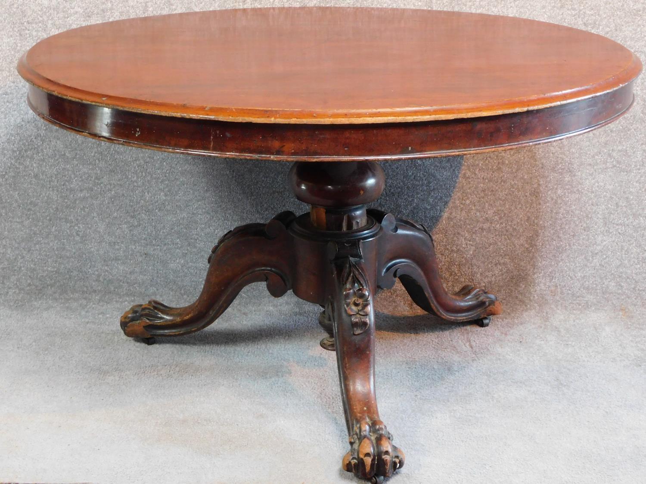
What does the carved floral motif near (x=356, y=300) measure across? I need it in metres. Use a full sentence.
A gripper closing on the carved floral motif near (x=356, y=300) needs an opening of about 0.05 m.
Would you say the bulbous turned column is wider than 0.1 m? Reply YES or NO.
YES
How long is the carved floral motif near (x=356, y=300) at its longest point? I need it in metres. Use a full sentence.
The actual length of the carved floral motif near (x=356, y=300) is close to 0.14 m.
